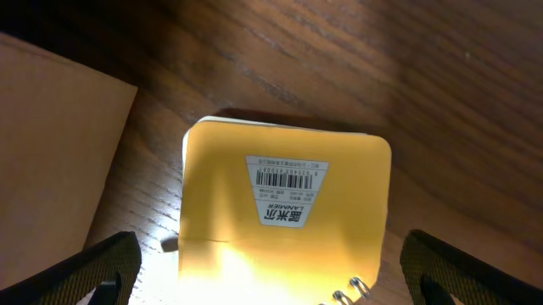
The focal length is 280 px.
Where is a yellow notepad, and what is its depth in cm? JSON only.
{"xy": [285, 185], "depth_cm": 10.5}
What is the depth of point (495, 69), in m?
0.121
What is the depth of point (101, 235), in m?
0.126
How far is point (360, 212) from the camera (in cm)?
10.6
